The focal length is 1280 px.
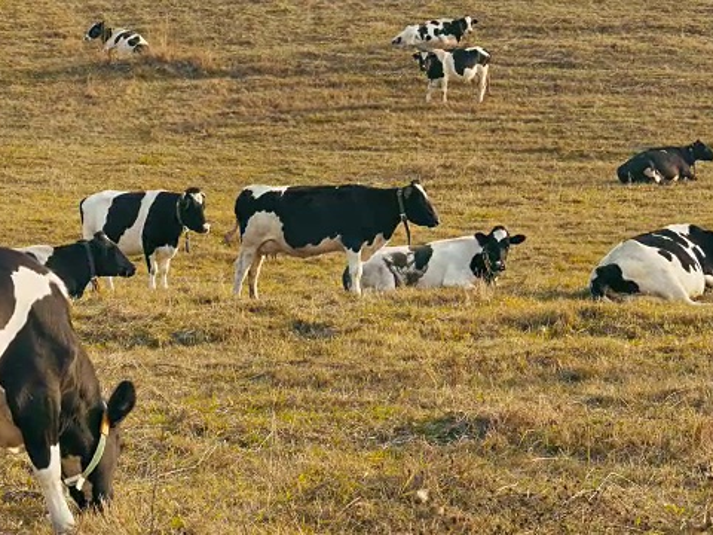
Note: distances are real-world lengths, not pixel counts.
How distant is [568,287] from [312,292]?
3.41 m

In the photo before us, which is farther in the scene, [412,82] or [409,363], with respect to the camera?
[412,82]

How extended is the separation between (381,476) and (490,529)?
106 cm

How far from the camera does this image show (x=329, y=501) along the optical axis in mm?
7287

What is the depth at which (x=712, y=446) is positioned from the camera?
26.2 feet

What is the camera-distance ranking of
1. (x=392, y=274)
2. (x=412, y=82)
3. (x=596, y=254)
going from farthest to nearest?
(x=412, y=82), (x=596, y=254), (x=392, y=274)

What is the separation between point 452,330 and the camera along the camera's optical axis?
12735 millimetres

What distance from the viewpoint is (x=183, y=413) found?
949 cm

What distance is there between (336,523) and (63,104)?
34.8m

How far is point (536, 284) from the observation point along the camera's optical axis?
56.8ft

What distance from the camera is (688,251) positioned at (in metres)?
16.8

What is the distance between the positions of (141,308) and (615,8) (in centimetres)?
3965

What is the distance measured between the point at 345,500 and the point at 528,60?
37.3 m

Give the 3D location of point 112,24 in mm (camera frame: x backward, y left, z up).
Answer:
(-50705, 9670, 9612)

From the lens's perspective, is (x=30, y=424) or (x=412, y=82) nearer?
(x=30, y=424)

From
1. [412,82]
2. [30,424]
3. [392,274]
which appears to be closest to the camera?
[30,424]

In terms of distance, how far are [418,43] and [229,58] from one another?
21.8ft

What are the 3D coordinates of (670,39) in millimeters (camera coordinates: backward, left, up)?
(-45255, -11137, 8083)

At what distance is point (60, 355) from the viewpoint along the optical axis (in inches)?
266

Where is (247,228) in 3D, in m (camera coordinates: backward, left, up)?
(-18.40, 1.57, 0.57)

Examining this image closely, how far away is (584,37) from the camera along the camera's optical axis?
150ft

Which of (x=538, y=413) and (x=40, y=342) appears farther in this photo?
(x=538, y=413)

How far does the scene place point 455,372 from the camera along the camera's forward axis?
10845 mm
